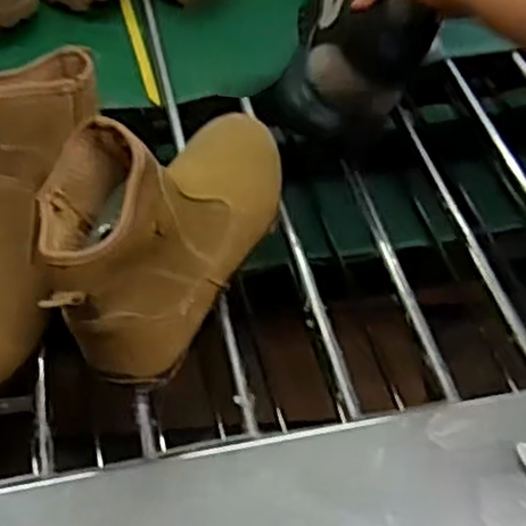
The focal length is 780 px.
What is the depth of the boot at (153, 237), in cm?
54.6
